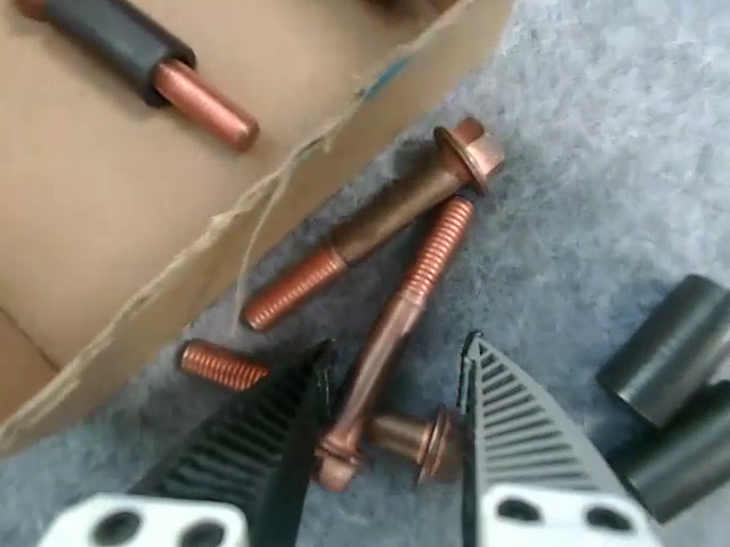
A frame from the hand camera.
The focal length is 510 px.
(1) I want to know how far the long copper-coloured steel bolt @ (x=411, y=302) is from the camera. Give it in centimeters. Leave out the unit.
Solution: 12.7
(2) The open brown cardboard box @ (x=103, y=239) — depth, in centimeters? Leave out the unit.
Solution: 14.6
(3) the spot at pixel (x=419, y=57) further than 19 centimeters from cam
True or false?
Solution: false
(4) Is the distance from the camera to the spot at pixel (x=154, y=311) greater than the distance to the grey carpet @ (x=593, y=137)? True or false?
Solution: false
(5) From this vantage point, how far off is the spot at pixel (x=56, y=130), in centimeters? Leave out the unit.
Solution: 14.8
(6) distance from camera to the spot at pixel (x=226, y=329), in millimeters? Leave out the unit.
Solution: 144
